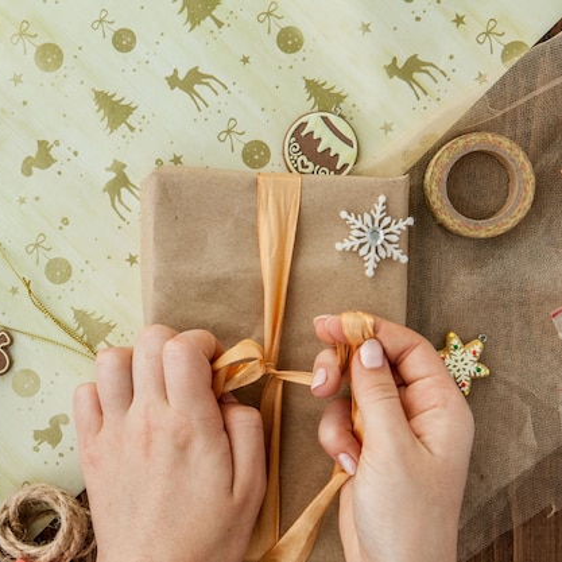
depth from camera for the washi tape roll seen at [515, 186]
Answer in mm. 649 mm
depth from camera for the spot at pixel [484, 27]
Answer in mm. 677 mm
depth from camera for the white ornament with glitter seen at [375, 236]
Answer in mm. 629 mm
